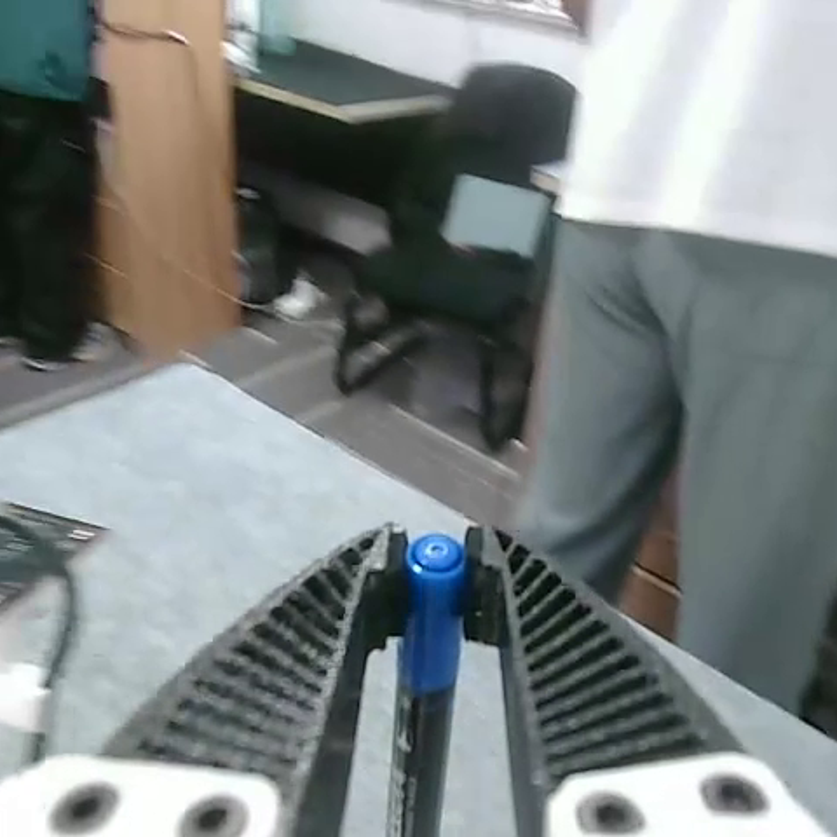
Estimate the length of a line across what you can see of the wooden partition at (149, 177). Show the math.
Actual span ≈ 27.0 cm
Endpoints: (101, 179), (233, 175)
Apparent span = √((233 − 101)² + (179 − 175)²) = 132 px
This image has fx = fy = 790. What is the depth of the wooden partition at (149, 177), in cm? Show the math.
Distance = focal length × actual span / apparent span = 790 × 27.0 / 132 = 161.6 cm
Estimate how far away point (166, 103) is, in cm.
162.0
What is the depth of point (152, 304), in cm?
185.6
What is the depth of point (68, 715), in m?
0.451
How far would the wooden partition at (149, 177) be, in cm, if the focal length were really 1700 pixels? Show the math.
Distance = focal length × actual span / apparent span = 1700 × 27.0 / 132 = 347.7 cm
